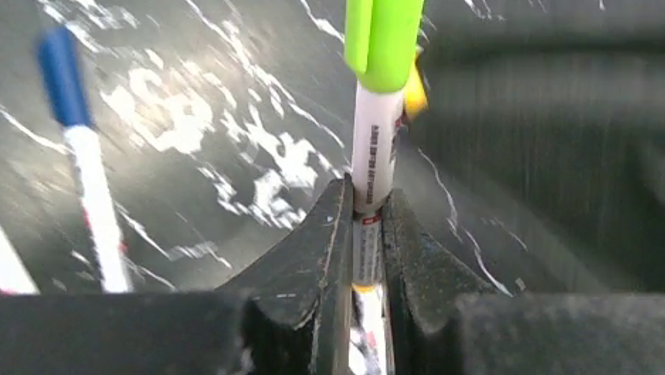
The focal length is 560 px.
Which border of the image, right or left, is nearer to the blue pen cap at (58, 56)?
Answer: left
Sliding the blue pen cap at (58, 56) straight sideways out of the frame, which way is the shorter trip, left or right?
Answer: left
